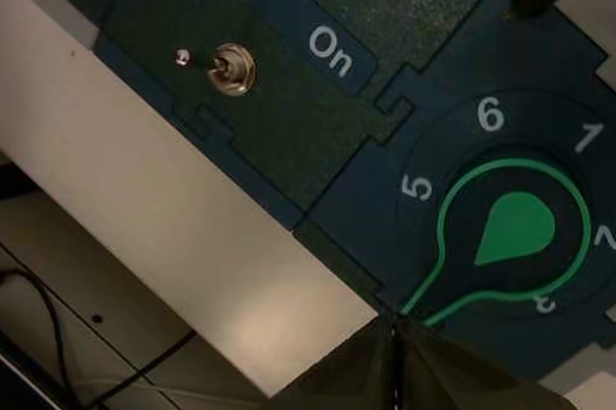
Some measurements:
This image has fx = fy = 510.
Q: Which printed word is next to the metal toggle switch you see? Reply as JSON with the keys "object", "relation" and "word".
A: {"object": "metal toggle switch", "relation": "next to", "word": "On"}
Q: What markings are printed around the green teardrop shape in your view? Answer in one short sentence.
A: Pale numbers, including 5, 6 and 1, are printed around it.
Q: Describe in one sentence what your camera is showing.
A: A dark blue and green control panel with a toggle switch and a numbered dial is seen at an angle beside a pale edge, with dark gripper fingers at the bottom.
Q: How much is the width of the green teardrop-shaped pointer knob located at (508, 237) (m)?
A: 0.019m
